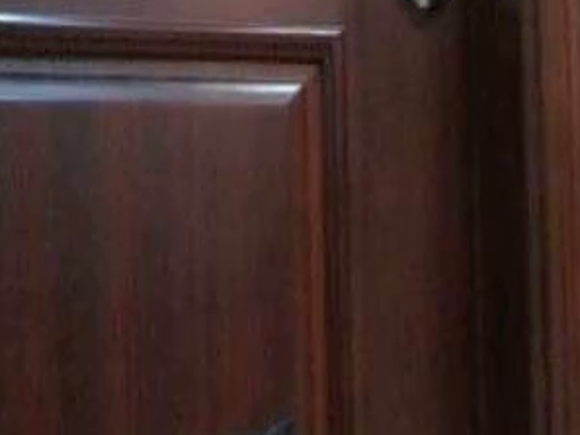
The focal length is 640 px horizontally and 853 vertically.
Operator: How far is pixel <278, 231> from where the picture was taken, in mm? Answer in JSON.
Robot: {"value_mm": 551}
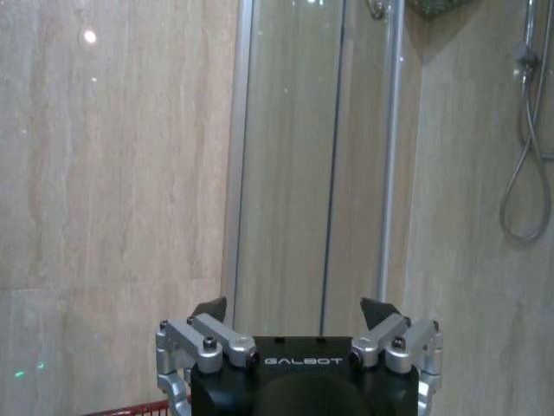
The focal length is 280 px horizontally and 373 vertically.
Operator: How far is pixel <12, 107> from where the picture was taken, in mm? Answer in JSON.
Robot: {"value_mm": 565}
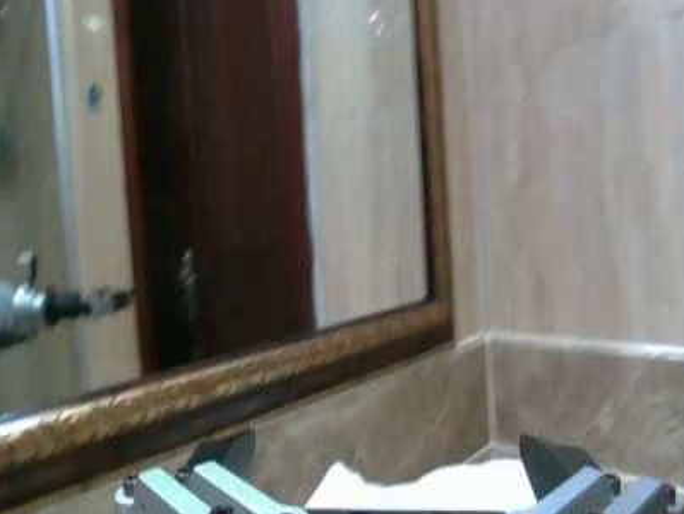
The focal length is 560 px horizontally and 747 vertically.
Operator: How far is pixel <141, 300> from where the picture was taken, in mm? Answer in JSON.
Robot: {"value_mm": 1520}
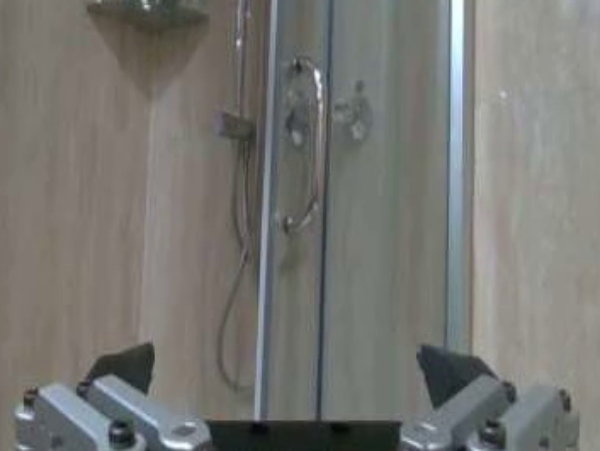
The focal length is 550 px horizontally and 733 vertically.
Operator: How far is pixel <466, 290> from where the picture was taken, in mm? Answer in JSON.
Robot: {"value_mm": 950}
